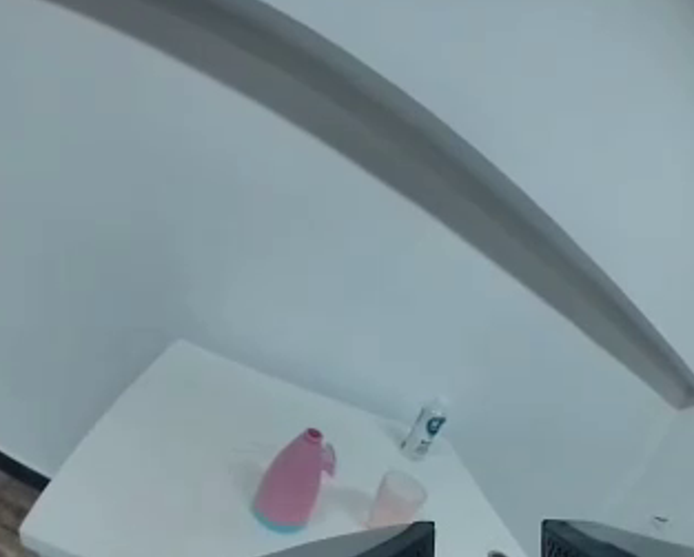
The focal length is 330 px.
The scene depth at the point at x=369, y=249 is 899 mm.
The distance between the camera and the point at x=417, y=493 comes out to 447 mm.
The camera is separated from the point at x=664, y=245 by 784 mm.
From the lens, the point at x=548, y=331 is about 945 mm away.
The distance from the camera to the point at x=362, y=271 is 902 mm.
